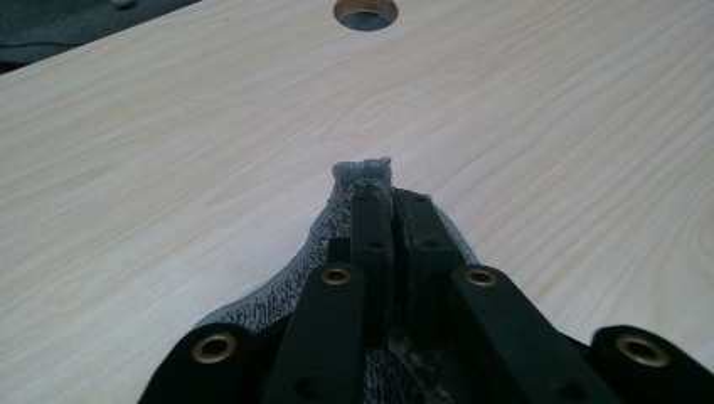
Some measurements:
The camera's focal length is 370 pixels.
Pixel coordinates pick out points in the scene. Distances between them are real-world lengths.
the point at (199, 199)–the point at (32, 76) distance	16 centimeters
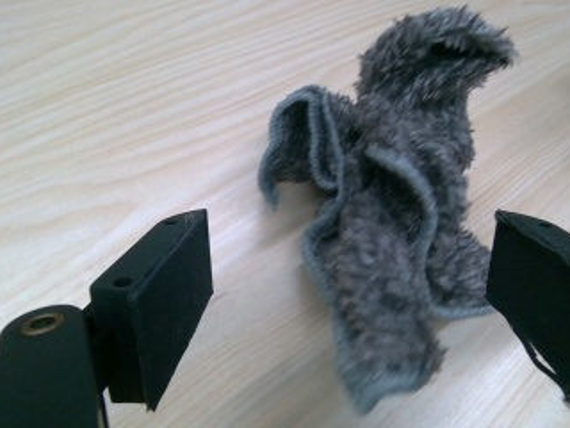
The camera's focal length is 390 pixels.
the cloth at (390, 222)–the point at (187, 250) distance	8 centimeters
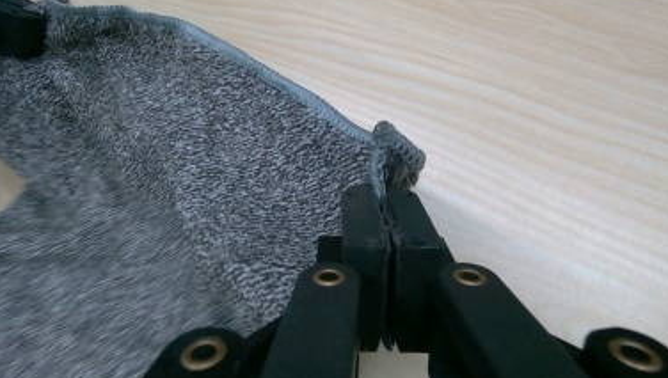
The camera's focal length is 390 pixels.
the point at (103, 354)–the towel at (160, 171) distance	9 centimeters
